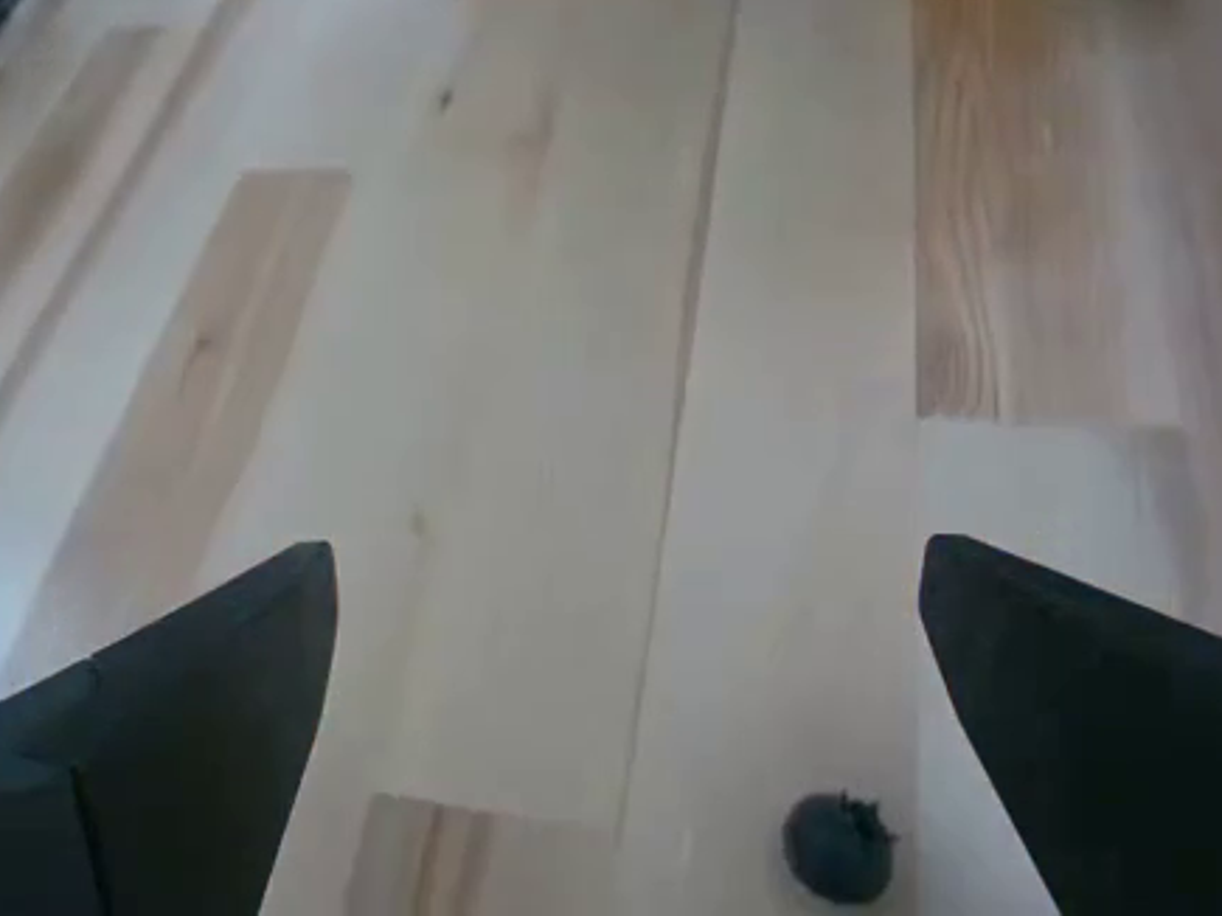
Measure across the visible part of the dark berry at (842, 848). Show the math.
Real size ≈ 1.5 cm
Edges: (785, 848), (891, 848)
Apparent size = 891 - 785 = 106 px
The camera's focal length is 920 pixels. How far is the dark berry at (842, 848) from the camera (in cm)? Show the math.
Distance from the camera = focal length * real size / apparent size = 920 * 1.5 / 106 = 13.0 cm
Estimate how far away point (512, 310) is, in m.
0.21
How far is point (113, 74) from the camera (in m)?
0.30
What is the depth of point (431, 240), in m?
0.23
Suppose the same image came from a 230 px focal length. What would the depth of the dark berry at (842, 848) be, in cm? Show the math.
Distance from the camera = focal length * real size / apparent size = 230 * 1.5 / 106 = 3.3 cm
